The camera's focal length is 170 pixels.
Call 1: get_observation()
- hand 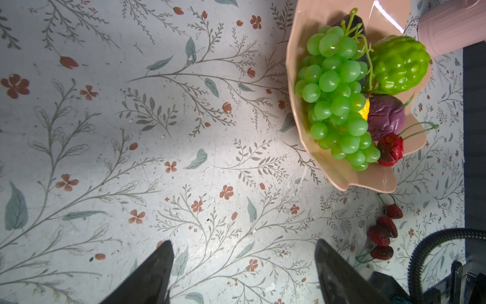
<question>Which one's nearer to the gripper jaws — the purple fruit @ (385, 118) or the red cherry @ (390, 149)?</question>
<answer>The red cherry</answer>
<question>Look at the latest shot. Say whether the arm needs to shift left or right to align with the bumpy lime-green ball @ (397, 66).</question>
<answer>Right</answer>
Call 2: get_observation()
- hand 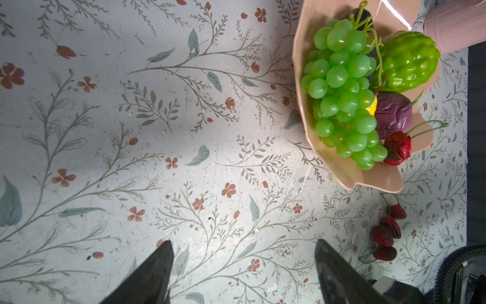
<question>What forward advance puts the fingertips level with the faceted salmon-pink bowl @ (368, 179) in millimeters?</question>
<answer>114 millimeters</answer>
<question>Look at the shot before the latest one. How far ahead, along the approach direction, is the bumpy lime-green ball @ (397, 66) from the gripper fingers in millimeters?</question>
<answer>160 millimeters</answer>
